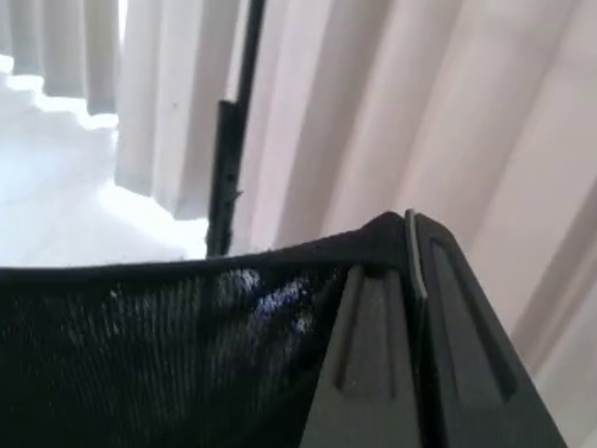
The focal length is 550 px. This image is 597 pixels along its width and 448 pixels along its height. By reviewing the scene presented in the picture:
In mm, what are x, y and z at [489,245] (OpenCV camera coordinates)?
(412, 46, 1153)

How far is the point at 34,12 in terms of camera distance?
6.750 feet

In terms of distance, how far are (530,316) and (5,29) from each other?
2152 millimetres

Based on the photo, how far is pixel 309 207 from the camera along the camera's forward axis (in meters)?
1.500

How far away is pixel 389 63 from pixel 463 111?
0.677 ft

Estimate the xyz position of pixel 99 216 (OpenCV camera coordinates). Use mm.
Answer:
(-585, -21, 1692)

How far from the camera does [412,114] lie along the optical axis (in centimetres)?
118.6

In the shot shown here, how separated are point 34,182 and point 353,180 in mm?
1037

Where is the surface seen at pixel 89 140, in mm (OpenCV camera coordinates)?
(-718, -288, 1987)

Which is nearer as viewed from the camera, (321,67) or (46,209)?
(321,67)

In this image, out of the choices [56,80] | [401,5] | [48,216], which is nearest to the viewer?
[401,5]

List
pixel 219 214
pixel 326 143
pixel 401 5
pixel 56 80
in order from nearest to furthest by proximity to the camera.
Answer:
pixel 219 214 → pixel 401 5 → pixel 326 143 → pixel 56 80

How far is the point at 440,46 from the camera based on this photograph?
108.8 centimetres

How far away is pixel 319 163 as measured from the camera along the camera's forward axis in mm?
1410

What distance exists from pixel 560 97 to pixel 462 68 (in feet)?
0.671

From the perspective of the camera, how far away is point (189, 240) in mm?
1651

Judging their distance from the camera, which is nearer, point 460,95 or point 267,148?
point 460,95

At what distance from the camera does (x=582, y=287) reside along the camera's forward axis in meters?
1.039

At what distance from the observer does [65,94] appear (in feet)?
7.070

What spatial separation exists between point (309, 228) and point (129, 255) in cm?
50.5

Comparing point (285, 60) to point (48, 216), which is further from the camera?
point (48, 216)

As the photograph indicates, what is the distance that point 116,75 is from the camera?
6.266ft

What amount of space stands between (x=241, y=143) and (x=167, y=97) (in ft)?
3.078
